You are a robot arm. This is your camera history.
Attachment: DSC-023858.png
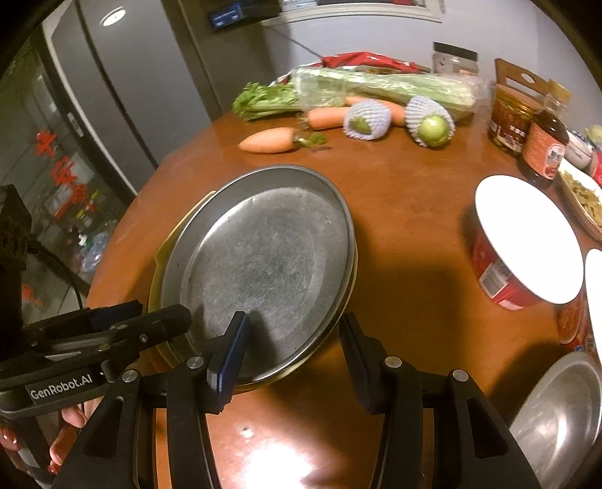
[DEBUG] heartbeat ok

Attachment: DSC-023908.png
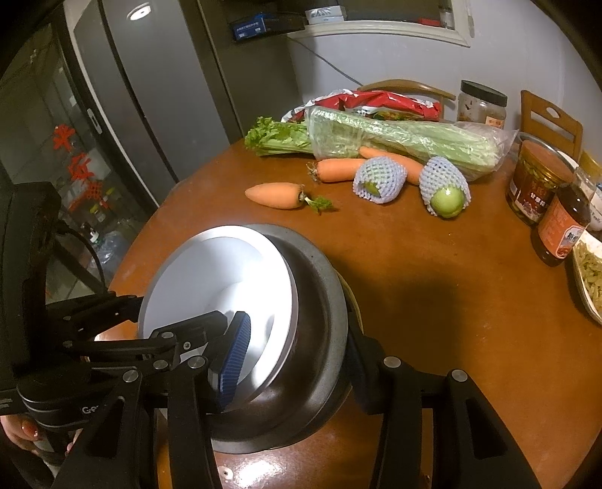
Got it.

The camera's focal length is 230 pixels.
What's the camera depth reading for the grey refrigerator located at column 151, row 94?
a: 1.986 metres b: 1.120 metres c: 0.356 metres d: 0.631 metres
d
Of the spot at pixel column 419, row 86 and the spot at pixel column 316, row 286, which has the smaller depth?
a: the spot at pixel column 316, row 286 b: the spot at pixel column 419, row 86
a
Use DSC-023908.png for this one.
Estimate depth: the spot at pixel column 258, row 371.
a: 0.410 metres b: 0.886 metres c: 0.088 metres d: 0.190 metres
c
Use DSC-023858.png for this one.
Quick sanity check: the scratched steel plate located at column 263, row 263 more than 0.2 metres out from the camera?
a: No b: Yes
a
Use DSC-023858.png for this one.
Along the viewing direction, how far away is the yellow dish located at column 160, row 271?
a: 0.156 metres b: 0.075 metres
a
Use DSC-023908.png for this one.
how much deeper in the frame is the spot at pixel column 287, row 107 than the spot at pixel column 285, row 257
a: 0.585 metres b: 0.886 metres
b
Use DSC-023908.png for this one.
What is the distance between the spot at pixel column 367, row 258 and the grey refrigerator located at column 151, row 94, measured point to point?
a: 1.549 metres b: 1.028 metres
b
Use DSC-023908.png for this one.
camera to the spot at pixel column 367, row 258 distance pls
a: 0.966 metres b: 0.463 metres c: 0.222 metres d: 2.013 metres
c
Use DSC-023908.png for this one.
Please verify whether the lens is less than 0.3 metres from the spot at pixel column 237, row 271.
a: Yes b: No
a
